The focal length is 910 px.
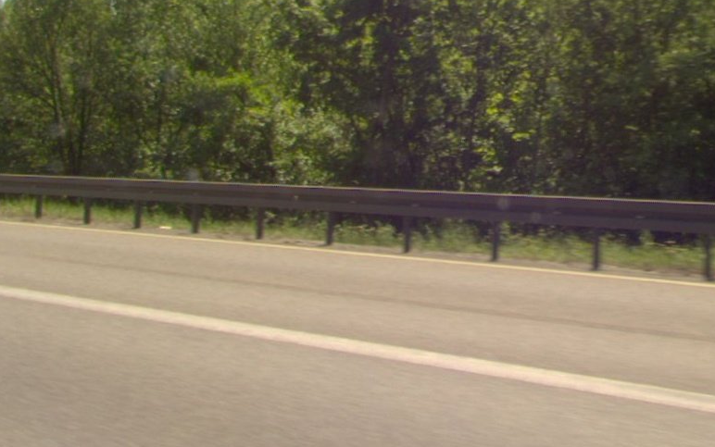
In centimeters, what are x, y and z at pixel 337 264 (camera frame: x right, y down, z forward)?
(-20, 43, 1060)

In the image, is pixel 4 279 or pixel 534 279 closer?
pixel 534 279

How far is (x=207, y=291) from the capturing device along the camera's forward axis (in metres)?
8.92

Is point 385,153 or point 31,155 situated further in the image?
point 31,155

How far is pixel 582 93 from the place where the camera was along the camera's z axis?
62.8 feet

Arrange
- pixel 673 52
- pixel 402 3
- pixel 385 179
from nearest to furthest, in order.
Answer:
pixel 673 52 → pixel 402 3 → pixel 385 179

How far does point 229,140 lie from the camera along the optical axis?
86.8ft

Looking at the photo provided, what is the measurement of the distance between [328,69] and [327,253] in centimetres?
1060

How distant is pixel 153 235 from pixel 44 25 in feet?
44.5

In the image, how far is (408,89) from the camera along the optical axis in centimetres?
2470

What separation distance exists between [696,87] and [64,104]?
57.5 feet

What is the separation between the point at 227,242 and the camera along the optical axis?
496 inches

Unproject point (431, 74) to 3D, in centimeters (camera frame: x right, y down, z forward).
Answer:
(179, -348, 2179)

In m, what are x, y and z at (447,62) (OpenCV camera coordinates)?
(2.21, -3.78, 21.91)

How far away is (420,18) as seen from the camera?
22292mm

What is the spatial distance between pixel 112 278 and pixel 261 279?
1.54 meters

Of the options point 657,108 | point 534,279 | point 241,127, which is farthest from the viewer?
point 241,127

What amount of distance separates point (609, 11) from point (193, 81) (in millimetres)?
11206

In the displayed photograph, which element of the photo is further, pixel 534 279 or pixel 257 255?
pixel 257 255

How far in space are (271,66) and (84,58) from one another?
19.5 ft

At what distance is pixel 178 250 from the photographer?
39.2 feet

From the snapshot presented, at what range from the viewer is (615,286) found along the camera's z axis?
28.7ft

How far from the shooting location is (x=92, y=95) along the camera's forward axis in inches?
1100
